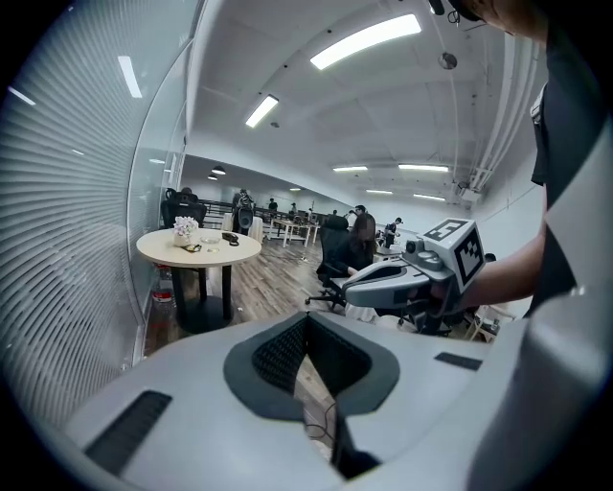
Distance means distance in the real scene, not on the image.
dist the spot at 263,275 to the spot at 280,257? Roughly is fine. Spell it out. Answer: one hundred three centimetres
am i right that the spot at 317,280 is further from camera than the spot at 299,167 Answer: no
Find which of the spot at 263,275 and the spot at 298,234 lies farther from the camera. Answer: the spot at 298,234
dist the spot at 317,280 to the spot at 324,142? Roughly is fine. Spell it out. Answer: four hundred thirteen centimetres
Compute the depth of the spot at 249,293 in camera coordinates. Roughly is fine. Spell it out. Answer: one hundred sixty-eight centimetres
